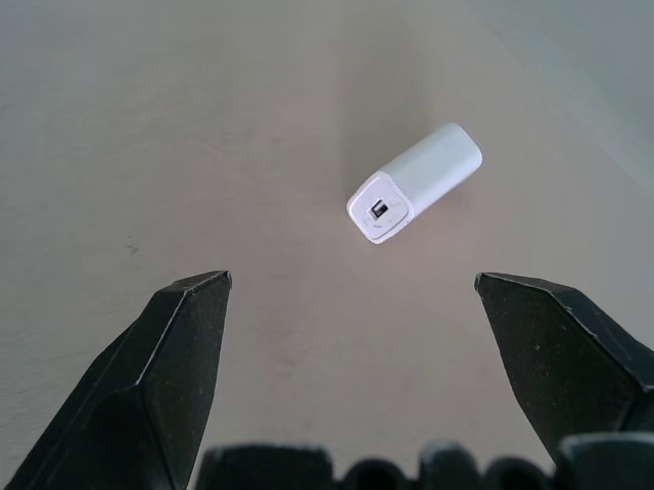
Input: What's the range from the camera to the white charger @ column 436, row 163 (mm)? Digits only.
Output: 154
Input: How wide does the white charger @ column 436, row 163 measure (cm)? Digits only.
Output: 2.2
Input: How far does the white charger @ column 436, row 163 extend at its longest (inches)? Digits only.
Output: 2.2
